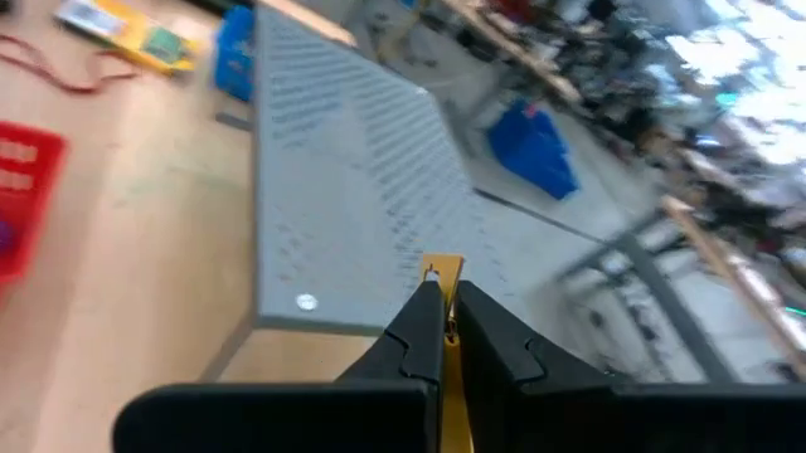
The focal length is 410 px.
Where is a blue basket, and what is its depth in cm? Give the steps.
Pixel: (530, 150)
Opposite edges: (506, 168), (559, 138)
Span in the image = √((559 - 506)² + (168 - 138)²) = 61 px
Real span ≈ 47.8 cm
Depth = focal length × real span / span in the image = 410 × 47.8 / 61 = 321.3 cm
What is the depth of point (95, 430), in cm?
23.8
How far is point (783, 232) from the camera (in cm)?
217.9
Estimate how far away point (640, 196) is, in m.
4.714
